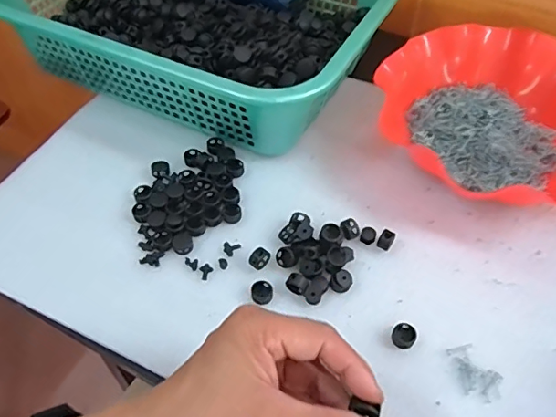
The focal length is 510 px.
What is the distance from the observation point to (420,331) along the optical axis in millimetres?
390

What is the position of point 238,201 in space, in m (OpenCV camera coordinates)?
(-0.036, -0.007, 0.460)

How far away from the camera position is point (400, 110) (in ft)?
1.661

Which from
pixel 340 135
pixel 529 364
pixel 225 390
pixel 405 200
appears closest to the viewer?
pixel 225 390

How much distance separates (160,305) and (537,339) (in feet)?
0.950

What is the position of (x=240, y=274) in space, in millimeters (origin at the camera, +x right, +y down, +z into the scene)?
(-31, 54, 417)

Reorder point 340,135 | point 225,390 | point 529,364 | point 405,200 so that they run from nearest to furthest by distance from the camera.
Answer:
1. point 225,390
2. point 529,364
3. point 405,200
4. point 340,135

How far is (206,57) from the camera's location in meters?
0.486

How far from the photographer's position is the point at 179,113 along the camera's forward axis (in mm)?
502

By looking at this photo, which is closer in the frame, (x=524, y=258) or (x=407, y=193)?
(x=524, y=258)

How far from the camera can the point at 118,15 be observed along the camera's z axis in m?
0.546

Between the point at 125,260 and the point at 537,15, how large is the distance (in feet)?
1.697

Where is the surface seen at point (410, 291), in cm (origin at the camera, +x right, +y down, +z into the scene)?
(10.6, 6.6, 41.1)

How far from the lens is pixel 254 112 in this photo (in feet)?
1.447

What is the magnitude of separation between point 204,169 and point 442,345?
25.3 centimetres

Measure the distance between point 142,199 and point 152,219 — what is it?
2.9 centimetres

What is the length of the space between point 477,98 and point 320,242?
0.793 feet

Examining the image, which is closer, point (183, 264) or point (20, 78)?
point (183, 264)

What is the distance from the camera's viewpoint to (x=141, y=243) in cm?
43.5

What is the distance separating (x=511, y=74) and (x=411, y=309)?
299 millimetres

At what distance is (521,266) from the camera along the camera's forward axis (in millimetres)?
428

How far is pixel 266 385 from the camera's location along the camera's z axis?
26.4cm

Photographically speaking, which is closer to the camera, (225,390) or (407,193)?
(225,390)
